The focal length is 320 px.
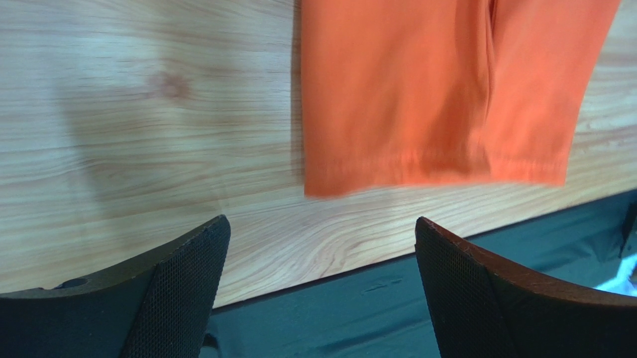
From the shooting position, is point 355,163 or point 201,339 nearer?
point 201,339

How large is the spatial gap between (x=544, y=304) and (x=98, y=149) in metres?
0.151

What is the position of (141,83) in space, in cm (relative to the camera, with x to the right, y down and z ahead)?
(-7.0, -3.8, 12.4)

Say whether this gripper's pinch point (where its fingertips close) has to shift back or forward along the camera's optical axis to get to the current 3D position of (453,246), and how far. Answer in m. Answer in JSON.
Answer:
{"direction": "back", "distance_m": 0.043}

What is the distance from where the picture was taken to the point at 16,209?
0.122 m

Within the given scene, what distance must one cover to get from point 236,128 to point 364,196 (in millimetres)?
83

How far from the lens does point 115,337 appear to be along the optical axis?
6.8 centimetres

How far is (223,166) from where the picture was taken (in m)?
0.149

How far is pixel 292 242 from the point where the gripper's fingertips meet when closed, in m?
0.037

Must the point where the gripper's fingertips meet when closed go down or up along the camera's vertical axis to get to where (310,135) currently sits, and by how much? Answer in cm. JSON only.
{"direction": "up", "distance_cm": 4.2}

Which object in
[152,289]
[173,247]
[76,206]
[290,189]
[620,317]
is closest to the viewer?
[620,317]

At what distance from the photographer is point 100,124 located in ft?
0.405

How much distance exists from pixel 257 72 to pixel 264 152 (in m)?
0.037

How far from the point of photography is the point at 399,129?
181 millimetres

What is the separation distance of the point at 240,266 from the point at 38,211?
0.291ft

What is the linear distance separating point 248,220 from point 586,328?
138 millimetres

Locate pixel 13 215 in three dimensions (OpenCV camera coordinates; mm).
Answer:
(-118, 13, 123)

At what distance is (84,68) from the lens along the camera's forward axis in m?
0.116

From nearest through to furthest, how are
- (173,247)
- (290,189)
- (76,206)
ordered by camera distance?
(173,247), (76,206), (290,189)

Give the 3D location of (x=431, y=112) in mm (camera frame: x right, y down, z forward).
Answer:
(63, -40, 185)

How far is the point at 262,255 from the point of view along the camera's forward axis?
17.5 cm

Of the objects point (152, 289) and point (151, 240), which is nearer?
point (152, 289)

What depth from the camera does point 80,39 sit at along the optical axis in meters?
0.112

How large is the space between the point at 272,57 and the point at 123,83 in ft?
0.196

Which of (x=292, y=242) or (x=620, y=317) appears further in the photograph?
(x=292, y=242)

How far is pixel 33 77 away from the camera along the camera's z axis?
0.364 ft

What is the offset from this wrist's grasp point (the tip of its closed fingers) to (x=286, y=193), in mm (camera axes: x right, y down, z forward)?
(-18, -13, 18)
